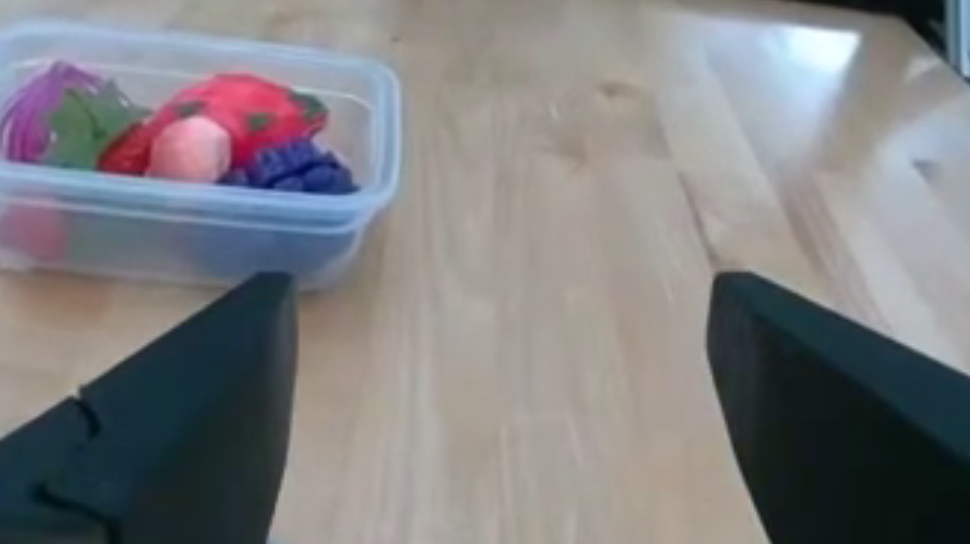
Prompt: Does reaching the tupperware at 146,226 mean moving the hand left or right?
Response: Left

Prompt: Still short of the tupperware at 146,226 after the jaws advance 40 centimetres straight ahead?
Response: Nope

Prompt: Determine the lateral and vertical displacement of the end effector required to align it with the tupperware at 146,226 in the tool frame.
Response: Left: 10.6 centimetres; down: 7.9 centimetres

